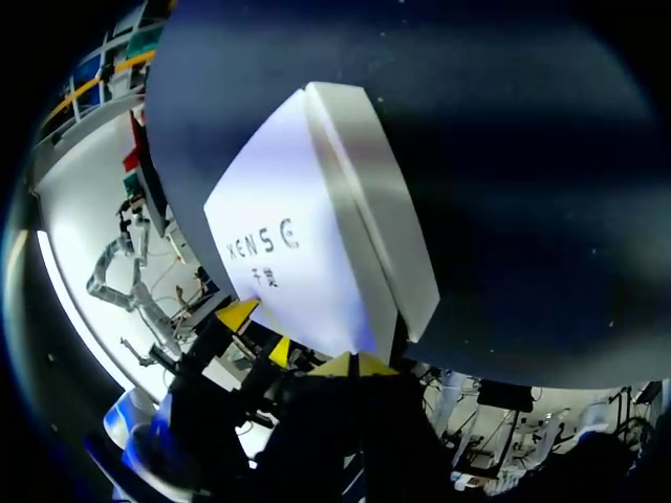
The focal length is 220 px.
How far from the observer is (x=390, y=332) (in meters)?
0.10

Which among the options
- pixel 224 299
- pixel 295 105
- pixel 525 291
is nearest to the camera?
pixel 295 105

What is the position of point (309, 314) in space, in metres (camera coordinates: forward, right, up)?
(0.129, -0.025, -0.028)

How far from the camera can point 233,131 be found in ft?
0.52

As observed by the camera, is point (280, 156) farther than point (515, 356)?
No

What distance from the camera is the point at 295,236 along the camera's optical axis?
0.10 m

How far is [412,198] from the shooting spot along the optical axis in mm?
113

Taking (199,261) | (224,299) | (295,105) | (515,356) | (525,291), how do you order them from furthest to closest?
1. (224,299)
2. (199,261)
3. (515,356)
4. (525,291)
5. (295,105)

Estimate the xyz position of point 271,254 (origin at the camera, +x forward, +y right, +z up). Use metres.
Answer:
(0.128, -0.049, 0.009)

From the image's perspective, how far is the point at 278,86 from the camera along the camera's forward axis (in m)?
0.11

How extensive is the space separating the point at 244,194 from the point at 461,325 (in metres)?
0.18

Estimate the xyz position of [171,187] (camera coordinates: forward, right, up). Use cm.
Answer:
(38.9, -45.5, 20.7)

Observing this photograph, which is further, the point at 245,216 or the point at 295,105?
the point at 245,216

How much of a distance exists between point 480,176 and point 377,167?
0.05 m

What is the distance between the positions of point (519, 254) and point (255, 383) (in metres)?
0.22

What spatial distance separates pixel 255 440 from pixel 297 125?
334.5 centimetres

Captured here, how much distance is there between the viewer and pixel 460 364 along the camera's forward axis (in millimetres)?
174

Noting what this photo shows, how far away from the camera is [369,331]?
98 mm

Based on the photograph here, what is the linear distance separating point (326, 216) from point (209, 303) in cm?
190.6

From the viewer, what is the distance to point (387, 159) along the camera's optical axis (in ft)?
0.32

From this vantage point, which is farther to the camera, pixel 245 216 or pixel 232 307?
pixel 232 307

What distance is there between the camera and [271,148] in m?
0.09

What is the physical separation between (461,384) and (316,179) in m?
1.13
